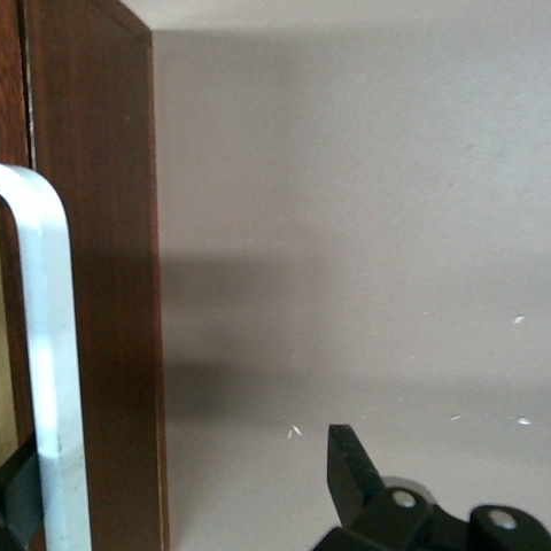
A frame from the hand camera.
how do i move the hand so it points straight at the white U-shaped handle, left/right and up/down
Use centimeters. Count left and down as positive. (4, -9)
